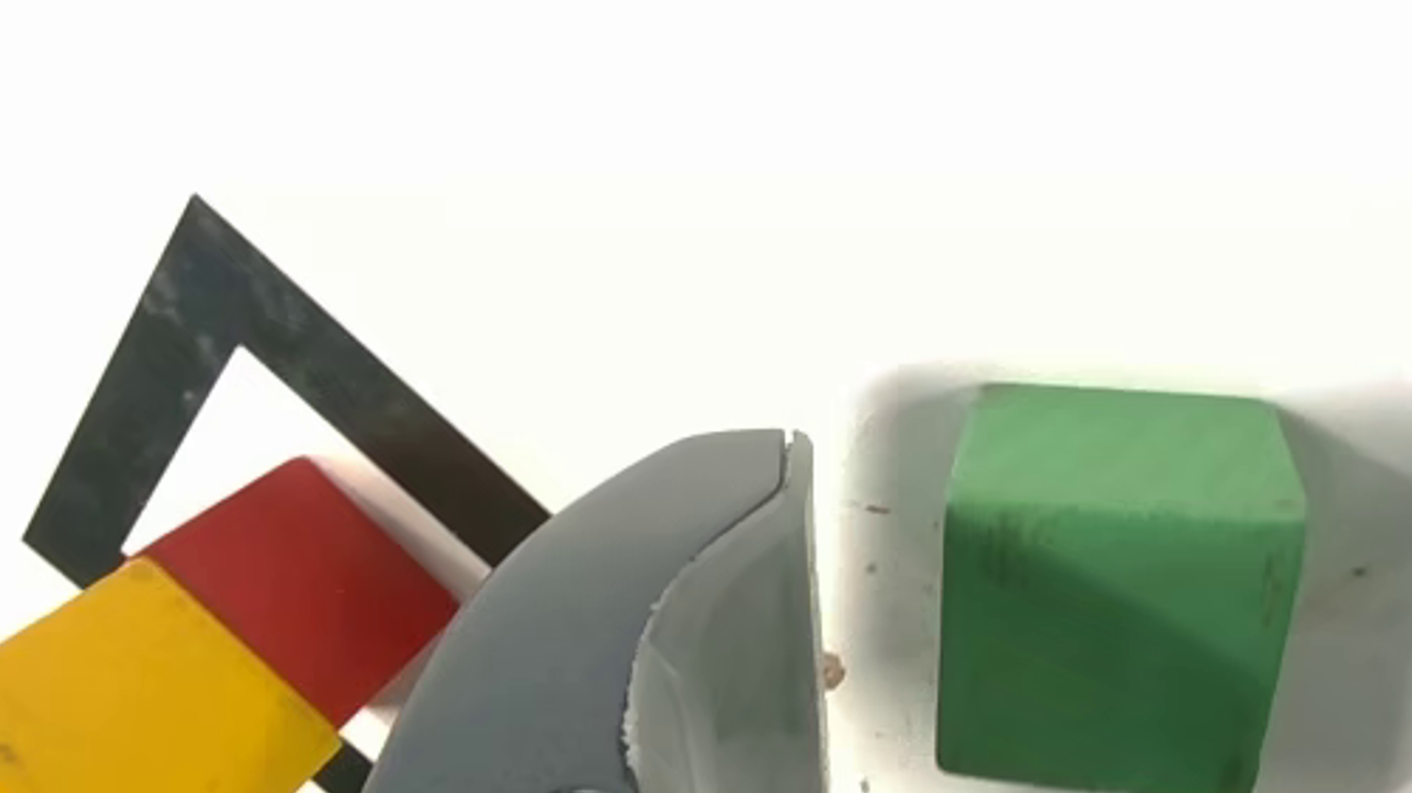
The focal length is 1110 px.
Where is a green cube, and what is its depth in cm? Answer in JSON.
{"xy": [1125, 529], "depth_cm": 12.2}
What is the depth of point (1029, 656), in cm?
13.2
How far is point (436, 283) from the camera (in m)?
0.175
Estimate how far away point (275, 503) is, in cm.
18.7
